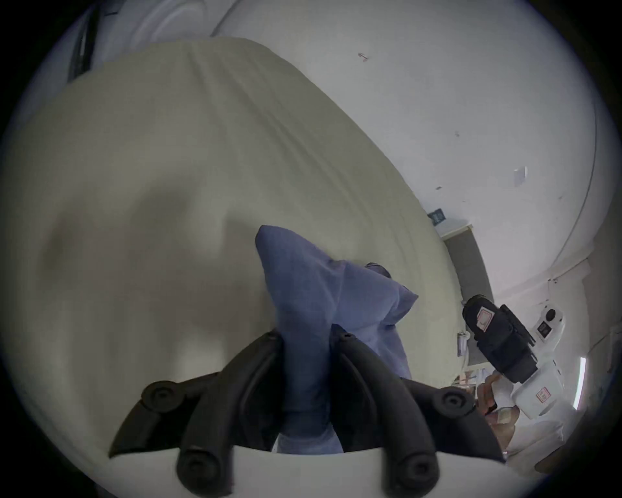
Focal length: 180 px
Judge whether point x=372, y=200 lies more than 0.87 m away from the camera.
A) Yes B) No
B
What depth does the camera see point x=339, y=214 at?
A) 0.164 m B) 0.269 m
B
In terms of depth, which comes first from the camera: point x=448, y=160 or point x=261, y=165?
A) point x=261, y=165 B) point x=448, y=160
A
